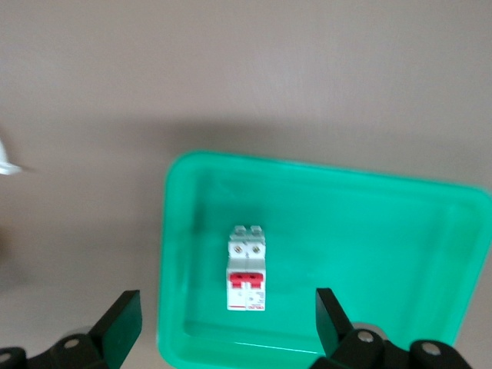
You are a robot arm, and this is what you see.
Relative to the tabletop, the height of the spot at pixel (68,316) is 0.00 meters.
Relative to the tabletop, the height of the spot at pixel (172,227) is 0.03 meters.
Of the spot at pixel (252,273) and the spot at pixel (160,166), the spot at pixel (160,166) is lower.
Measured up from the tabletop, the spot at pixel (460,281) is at 0.03 meters.
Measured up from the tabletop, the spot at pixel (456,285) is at 0.03 meters.
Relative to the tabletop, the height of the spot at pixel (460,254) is 0.02 meters.
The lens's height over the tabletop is 0.31 meters.
